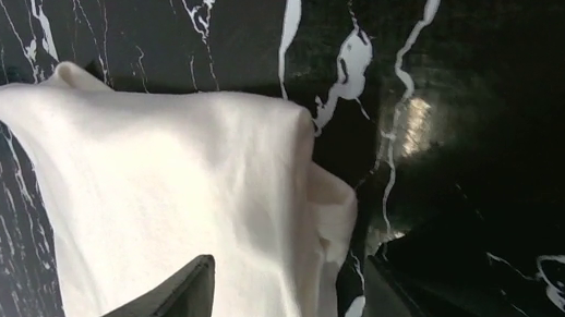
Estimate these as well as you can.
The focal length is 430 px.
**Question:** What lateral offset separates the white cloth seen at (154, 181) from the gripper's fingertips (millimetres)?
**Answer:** It's 56 millimetres to the left.

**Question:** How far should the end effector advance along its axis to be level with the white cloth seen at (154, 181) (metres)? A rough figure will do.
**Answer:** The white cloth seen at (154, 181): 0.04 metres.

